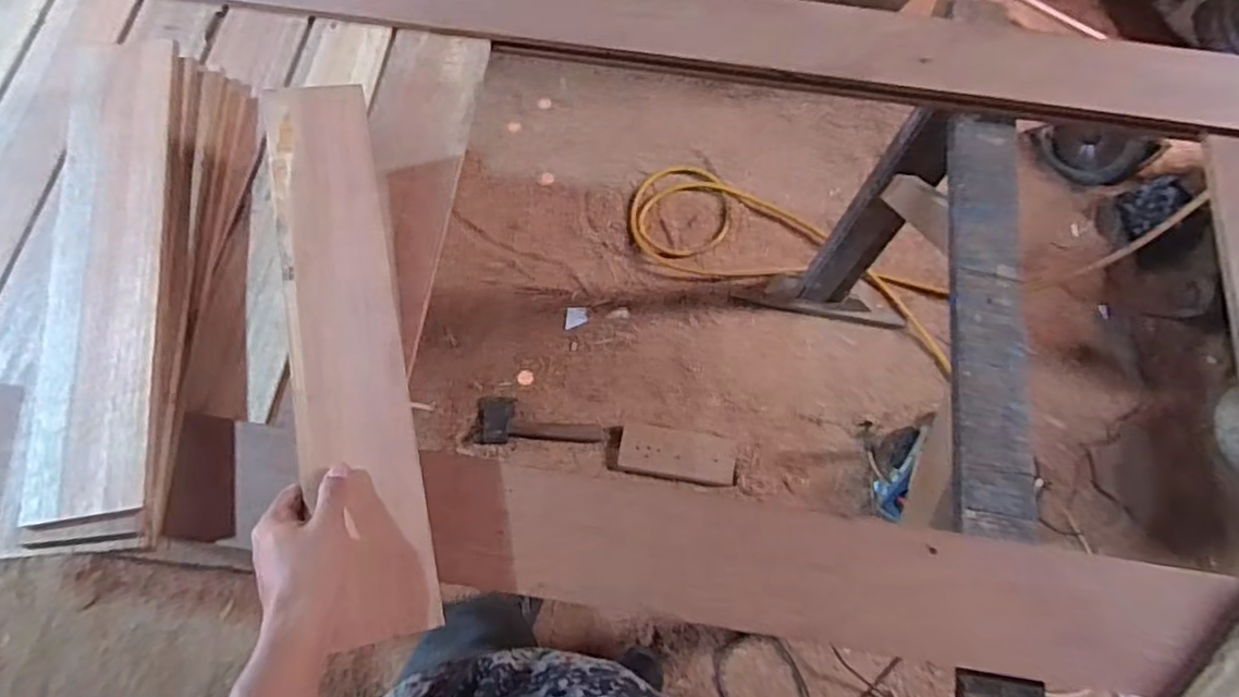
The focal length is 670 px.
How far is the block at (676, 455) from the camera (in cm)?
148.5
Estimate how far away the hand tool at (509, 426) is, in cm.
150.7
